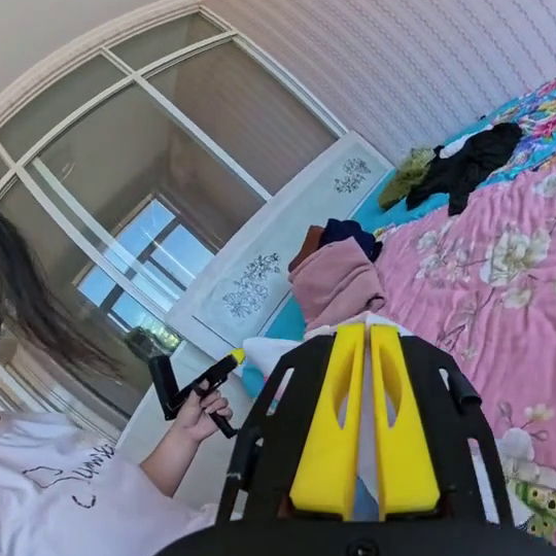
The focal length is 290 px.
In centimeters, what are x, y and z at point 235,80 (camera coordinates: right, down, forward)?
(-38.9, -140.3, 188.9)

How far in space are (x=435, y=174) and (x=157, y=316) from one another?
1.419 m

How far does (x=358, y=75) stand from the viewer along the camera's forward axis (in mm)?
1635

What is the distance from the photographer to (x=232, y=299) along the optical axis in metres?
1.444

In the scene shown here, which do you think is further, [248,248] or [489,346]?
[248,248]

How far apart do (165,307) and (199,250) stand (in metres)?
0.354

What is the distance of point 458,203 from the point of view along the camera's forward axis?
2.462 feet

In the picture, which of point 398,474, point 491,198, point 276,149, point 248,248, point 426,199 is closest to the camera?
point 398,474

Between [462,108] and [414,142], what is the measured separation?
43.0 cm

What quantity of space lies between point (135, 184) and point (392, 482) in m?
1.819

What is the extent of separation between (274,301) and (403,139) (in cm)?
140.1

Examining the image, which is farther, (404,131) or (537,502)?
(404,131)

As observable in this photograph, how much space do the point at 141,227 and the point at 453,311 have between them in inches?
60.52

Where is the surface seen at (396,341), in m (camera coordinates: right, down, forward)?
(0.043, 0.023, 0.097)

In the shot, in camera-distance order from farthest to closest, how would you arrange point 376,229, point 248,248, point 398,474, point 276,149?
point 276,149
point 248,248
point 376,229
point 398,474

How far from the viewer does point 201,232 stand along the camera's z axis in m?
1.636

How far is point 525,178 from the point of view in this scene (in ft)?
1.804

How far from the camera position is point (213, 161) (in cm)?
171.2

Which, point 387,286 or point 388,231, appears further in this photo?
point 388,231

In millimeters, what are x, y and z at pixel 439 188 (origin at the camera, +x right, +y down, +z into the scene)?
(584, -362, 963)

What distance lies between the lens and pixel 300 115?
6.549 ft

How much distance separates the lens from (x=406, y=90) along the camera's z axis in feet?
4.931

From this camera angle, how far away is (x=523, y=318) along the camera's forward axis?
0.313 meters
